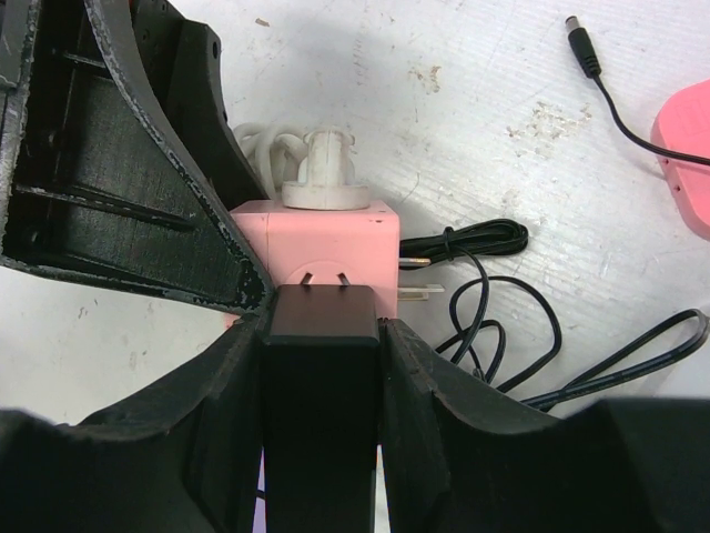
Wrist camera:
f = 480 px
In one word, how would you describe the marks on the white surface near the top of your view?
Scuffed
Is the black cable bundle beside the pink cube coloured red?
No, that bundle of cable is black.
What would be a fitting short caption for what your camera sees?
Gripper over a pink plug adapter
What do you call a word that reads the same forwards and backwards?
A word that reads the same in both directions is called a palindrome.
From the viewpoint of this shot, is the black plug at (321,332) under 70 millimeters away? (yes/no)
No.
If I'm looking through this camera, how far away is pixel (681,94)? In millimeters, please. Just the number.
206
